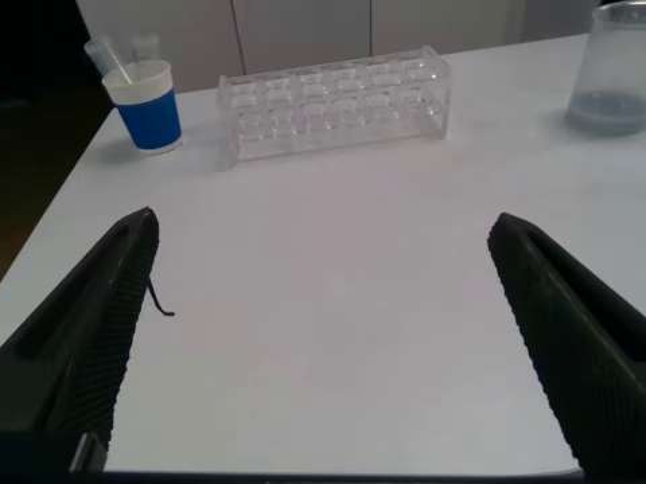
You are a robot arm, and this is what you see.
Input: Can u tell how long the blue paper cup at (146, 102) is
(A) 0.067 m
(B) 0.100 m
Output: B
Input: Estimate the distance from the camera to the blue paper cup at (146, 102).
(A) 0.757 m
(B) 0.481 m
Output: B
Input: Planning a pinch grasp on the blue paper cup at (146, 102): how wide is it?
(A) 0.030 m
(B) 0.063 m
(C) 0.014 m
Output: B
